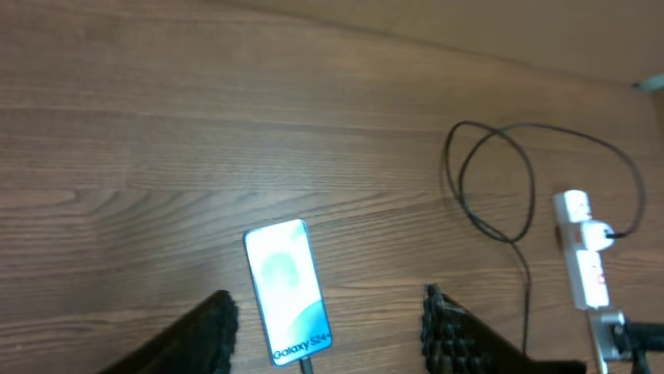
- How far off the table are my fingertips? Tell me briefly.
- The tool tip's height over the table is 0.322 metres.
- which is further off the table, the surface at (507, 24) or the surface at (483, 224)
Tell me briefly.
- Of the surface at (507, 24) and the surface at (483, 224), the surface at (507, 24) is higher.
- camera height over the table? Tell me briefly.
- The camera is 0.415 metres above the table.
